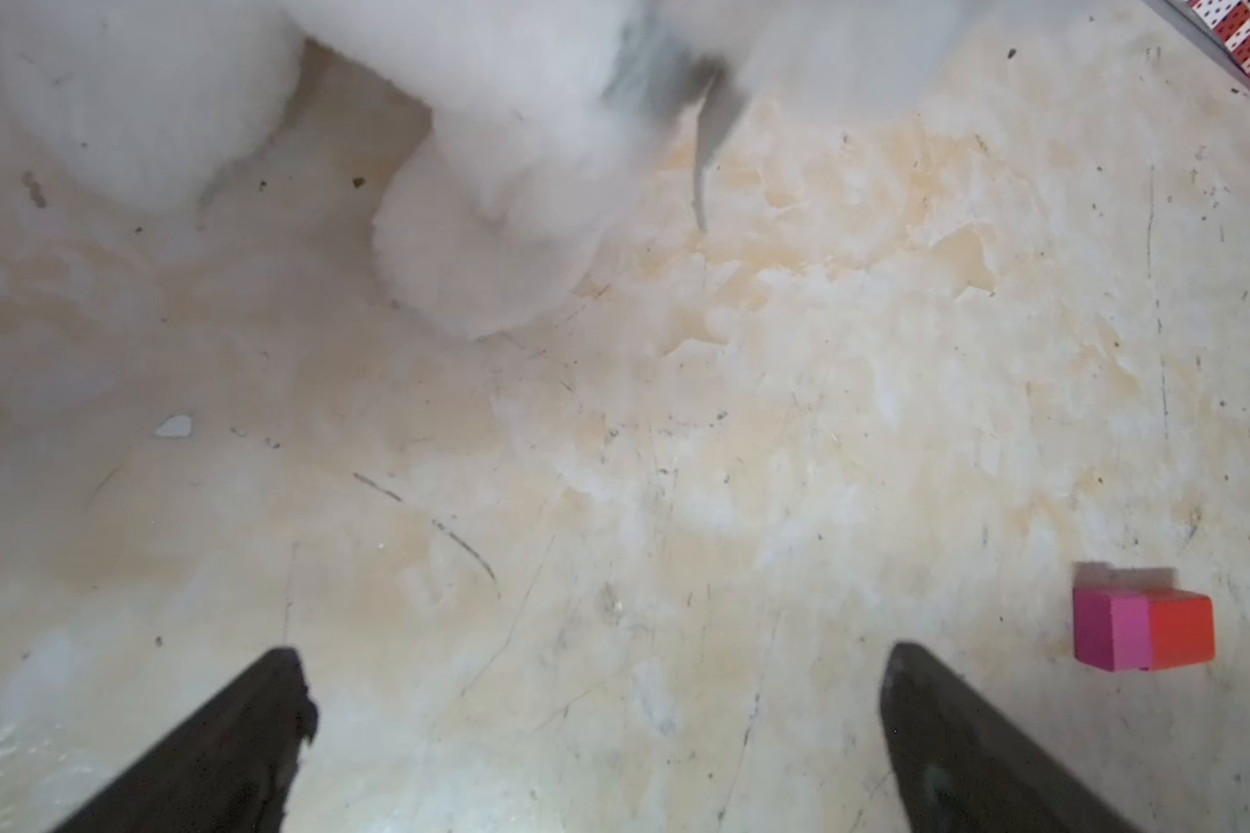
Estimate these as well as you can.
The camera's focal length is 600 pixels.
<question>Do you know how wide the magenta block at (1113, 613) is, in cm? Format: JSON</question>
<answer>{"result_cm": 3}</answer>
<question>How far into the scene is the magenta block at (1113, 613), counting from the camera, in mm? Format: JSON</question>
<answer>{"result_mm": 262}</answer>
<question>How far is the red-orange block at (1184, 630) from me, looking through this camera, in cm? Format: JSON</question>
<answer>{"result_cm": 28}</answer>
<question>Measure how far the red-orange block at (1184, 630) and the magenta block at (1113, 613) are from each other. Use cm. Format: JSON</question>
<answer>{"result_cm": 6}</answer>
